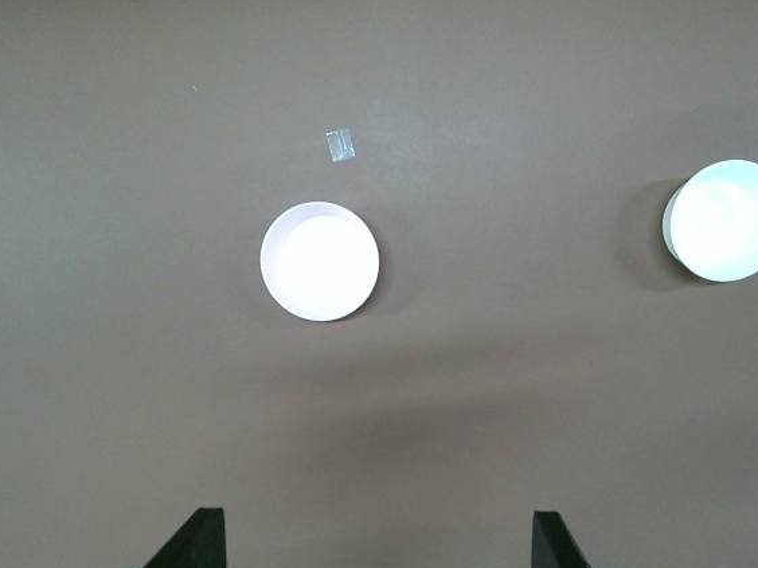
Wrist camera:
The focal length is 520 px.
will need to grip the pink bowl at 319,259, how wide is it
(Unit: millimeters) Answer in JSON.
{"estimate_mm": 123}
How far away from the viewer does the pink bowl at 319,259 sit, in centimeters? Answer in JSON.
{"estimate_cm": 56.3}
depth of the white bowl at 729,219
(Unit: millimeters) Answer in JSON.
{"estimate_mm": 526}
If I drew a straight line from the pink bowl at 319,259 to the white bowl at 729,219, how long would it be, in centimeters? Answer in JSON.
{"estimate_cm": 42.7}
